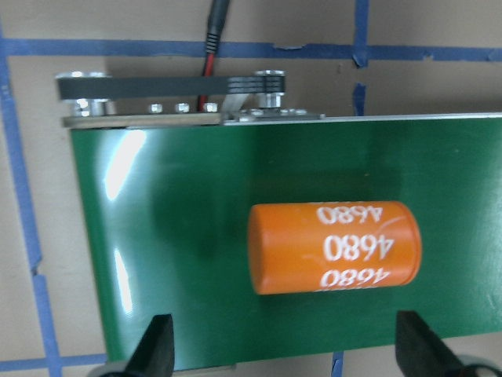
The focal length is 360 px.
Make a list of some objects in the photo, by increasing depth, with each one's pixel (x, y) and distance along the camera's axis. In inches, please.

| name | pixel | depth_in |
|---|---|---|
| orange cylindrical battery | [310, 247] | 6.6 |
| green conveyor belt | [166, 209] | 7.8 |

